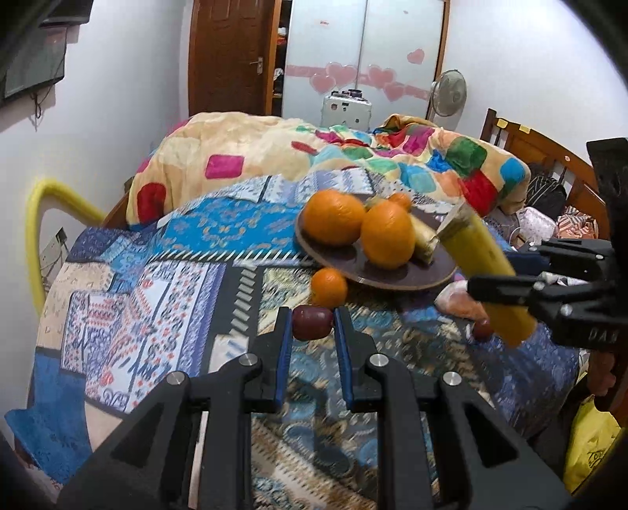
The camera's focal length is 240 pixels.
The real-world distance between the cloth at (157, 275) and the spot at (331, 305) is approximately 178 mm.
When the wooden door at (232, 55) and the small orange at (329, 286) are compared by camera distance, the farther is the wooden door.
The distance from the fan at (450, 93) to the wooden door at (232, 55) is 2092 mm.
Seen from the camera, the yellow cut stalk at (424, 239) lies at a depth of 235 mm.
The camera is separated from the cloth at (157, 275) by 210 mm.
Between the dark red fruit at (312, 323) and the fan at (450, 93), the one that lies farther from the camera is the fan.
The camera sees the spot at (368, 197) at a depth of 347 mm.
Depth comparison of the spot at (291, 163) and the spot at (331, 305): the farther is the spot at (291, 163).
